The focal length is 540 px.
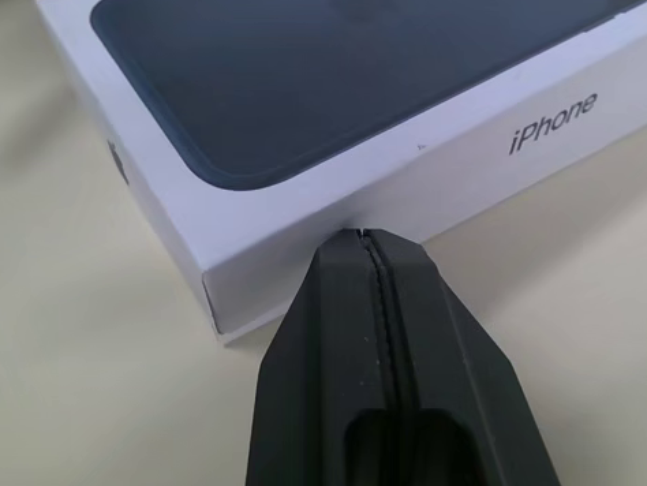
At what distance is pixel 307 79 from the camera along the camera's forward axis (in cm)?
10.3

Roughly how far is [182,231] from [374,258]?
1.20 inches

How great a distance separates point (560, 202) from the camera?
14.2cm

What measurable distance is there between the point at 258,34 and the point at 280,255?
0.166ft

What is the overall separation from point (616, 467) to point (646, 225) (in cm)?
6.2

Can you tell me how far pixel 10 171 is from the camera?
0.514 ft

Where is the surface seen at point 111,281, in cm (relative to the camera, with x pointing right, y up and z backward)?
(-5.3, -1.0, -13.4)

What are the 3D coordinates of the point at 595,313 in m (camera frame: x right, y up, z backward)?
(0.063, -0.016, -0.126)

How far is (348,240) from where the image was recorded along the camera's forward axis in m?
0.091

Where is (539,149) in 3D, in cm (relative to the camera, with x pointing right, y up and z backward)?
(4.9, 2.1, -12.3)

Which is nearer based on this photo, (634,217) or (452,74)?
(452,74)

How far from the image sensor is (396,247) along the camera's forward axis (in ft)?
0.284

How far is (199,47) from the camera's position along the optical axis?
109 mm

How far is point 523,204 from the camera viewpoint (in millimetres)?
141

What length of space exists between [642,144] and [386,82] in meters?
0.094

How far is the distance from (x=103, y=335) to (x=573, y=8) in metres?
0.131

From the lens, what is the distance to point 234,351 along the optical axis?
12.3 centimetres

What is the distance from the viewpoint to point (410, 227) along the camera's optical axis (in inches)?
4.53

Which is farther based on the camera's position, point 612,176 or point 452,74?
point 612,176

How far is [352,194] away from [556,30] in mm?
62

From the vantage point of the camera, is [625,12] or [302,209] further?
[625,12]
